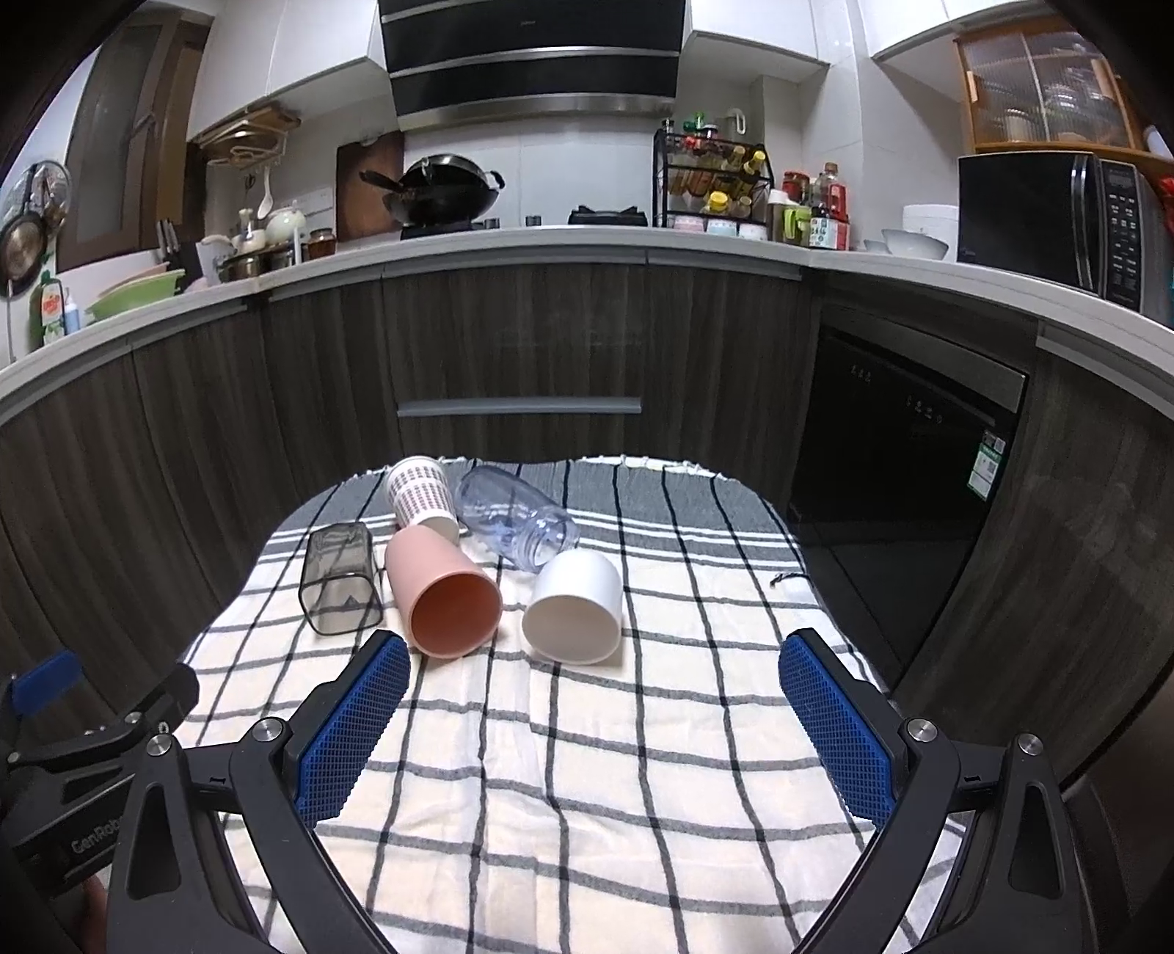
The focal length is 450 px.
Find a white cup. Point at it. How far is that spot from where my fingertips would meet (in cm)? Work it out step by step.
Where the fingertips would meet: pixel (597, 628), depth ≈ 12.9 cm
White cup: pixel (577, 606), depth ≈ 29.1 cm
Ahead = object depth - fingertip depth = 29.1 - 12.9 = 16.2 cm
Right of the fingertips ≈ -1.2 cm
Down from the fingertips ≈ 3.1 cm
Total distance = √(ahead² + right² + down²) = √(16.2² + (-1.2)² + 3.1²) = 16.5 cm
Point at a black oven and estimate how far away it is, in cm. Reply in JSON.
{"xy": [903, 456], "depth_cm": 62.8}
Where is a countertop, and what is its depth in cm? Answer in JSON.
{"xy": [588, 246], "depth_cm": 84.8}
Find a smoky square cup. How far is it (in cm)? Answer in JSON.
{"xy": [338, 577], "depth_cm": 32.2}
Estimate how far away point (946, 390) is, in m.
0.500
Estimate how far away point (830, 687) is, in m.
0.079
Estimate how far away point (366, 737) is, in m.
0.080
